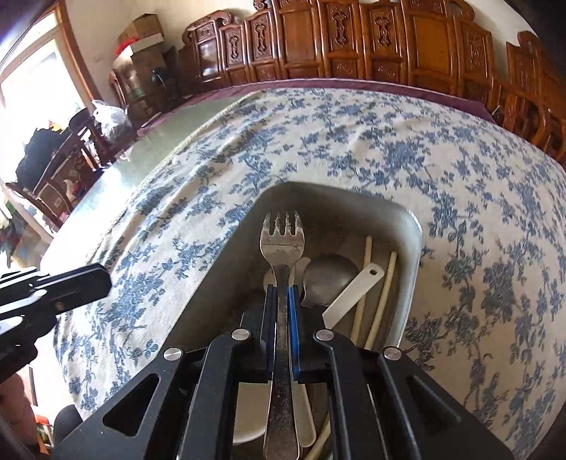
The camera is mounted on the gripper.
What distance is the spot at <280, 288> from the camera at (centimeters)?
12.0 cm
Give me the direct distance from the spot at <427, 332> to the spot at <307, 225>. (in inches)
5.4 in
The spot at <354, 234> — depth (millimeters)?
181 mm
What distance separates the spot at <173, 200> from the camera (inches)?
10.9 in
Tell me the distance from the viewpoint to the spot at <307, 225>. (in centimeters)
19.7 cm
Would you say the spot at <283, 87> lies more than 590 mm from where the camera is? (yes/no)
yes
